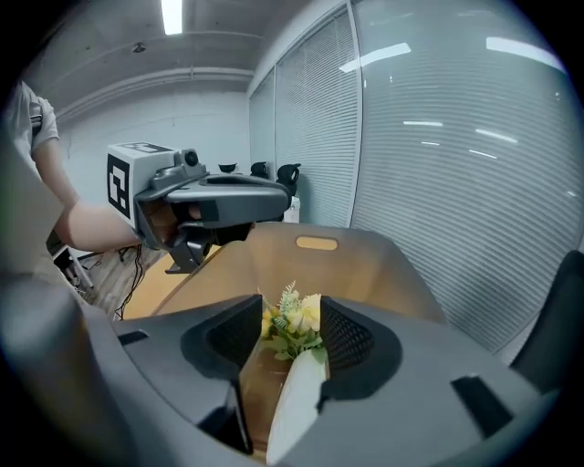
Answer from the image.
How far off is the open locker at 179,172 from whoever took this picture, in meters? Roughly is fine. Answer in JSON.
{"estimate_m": null}
Any flowers in view? Answer in JSON.
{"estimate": true}
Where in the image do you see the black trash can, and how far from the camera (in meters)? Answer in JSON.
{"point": null, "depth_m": null}
